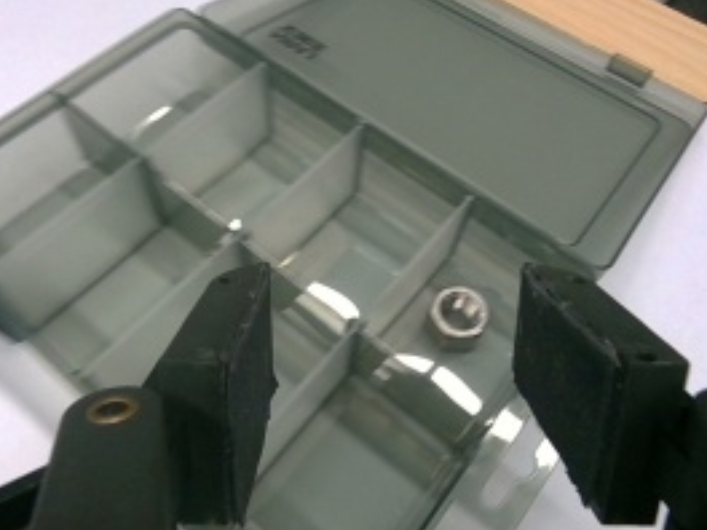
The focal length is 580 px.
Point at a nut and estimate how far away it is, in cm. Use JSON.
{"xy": [459, 309], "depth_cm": 21.4}
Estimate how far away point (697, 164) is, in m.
0.265
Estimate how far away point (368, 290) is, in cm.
22.4
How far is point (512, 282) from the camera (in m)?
0.229
